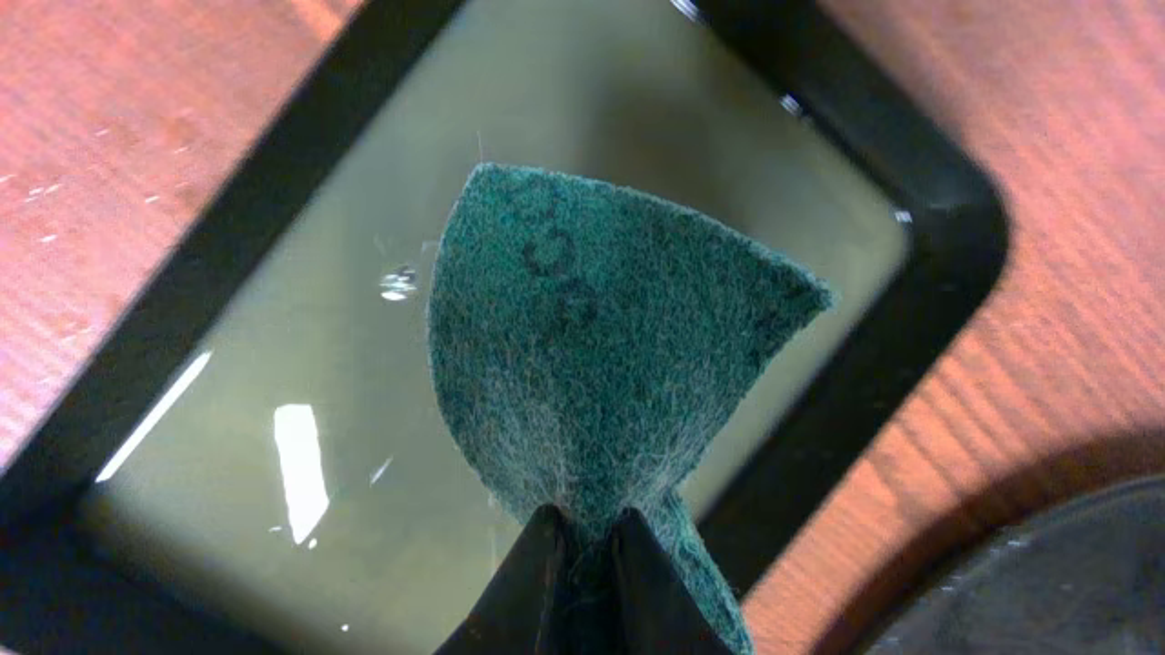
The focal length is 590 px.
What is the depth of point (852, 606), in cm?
23.6
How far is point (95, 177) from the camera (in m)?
0.177
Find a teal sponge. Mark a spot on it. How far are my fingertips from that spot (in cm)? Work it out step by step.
Where the fingertips would meet: pixel (580, 537), depth: about 9.5 cm
Teal sponge: pixel (616, 310), depth: about 9.0 cm
Ahead = object depth - fingertip depth = 9.0 - 9.5 = -0.5 cm
Right of the fingertips: about 0.5 cm
Down from the fingertips: about -3.7 cm
Total distance = sqrt(ahead^2 + right^2 + down^2) = sqrt((-0.5)^2 + 0.5^2 + (-3.7)^2) = 3.8 cm
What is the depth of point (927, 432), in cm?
23.0
